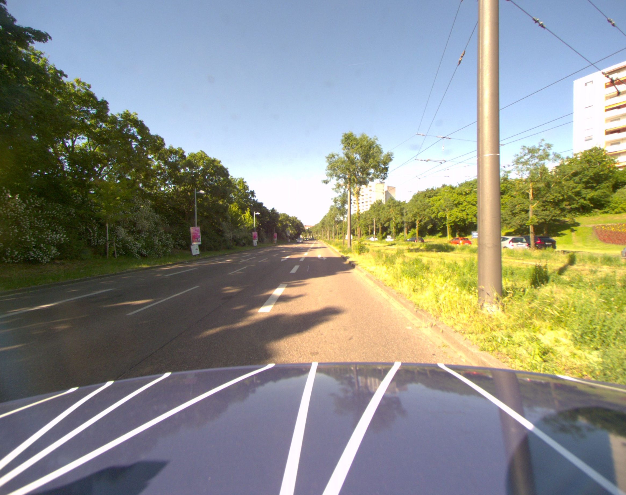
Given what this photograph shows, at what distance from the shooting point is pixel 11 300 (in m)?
8.06

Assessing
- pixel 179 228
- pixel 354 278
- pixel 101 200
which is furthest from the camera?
pixel 179 228

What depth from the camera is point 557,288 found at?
6670 millimetres

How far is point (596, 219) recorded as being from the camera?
32673 mm

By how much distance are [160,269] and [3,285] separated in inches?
259

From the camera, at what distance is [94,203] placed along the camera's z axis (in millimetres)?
18013

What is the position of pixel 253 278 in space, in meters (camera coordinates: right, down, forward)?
(-2.61, 1.34, 10.76)

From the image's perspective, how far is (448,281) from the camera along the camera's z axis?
7095 millimetres

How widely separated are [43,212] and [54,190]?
2.28 m

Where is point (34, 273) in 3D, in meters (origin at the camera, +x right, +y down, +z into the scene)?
(-13.28, 1.21, 11.83)

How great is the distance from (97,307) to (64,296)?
3.06 metres

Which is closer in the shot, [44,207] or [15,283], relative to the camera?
[15,283]

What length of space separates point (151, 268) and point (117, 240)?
14.3ft

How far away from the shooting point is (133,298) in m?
7.61

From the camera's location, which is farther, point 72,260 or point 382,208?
point 382,208

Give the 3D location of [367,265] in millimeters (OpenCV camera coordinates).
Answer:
(2669, 845, 11959)

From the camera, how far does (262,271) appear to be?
13041 millimetres

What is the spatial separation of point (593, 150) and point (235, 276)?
49.6 m

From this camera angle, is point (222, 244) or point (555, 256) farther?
point (222, 244)

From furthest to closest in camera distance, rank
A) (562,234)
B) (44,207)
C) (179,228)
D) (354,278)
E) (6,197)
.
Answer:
(562,234), (179,228), (44,207), (6,197), (354,278)

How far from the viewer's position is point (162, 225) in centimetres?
2433

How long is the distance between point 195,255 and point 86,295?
1489cm

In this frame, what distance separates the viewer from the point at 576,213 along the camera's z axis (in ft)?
114
